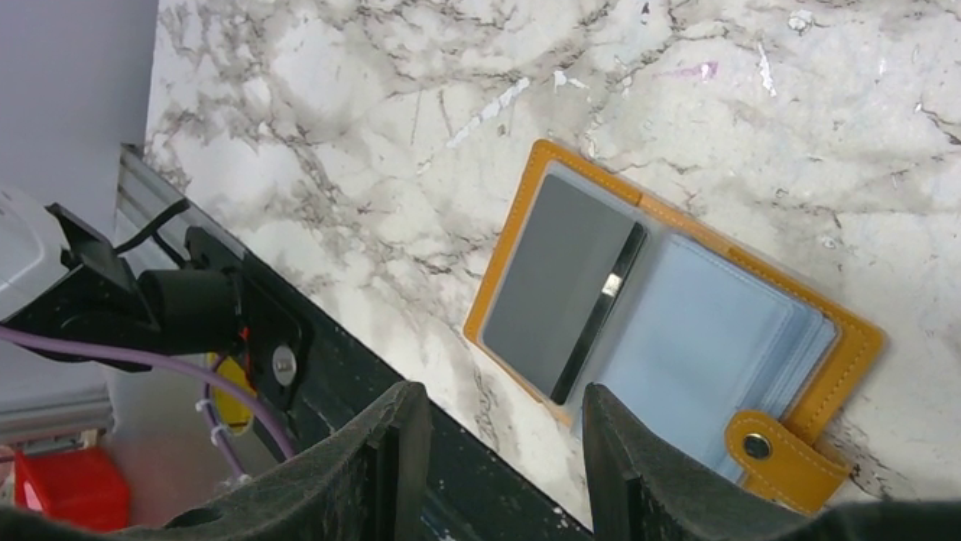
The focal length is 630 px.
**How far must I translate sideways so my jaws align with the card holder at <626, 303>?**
4.4 centimetres to the right

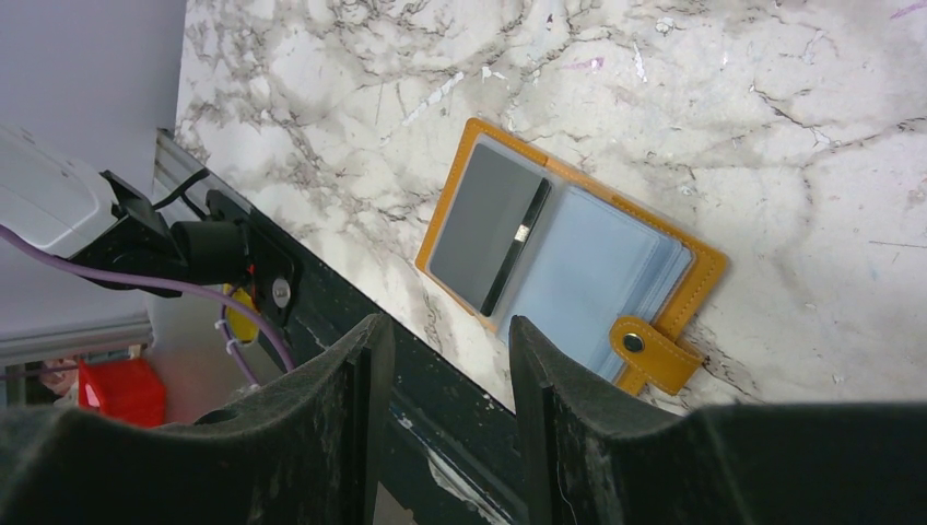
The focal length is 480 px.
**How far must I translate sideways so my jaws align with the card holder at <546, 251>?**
4.6 centimetres to the right

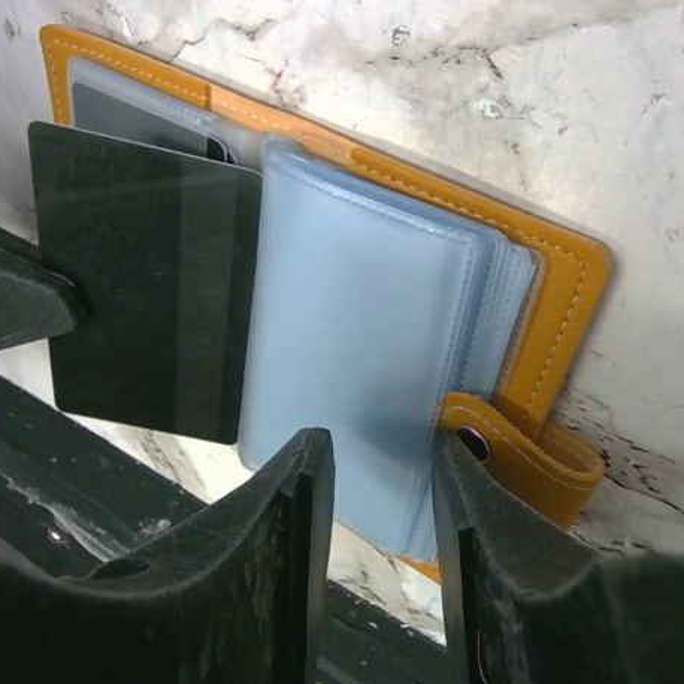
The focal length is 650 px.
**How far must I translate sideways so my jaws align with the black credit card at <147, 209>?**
5.6 centimetres to the left

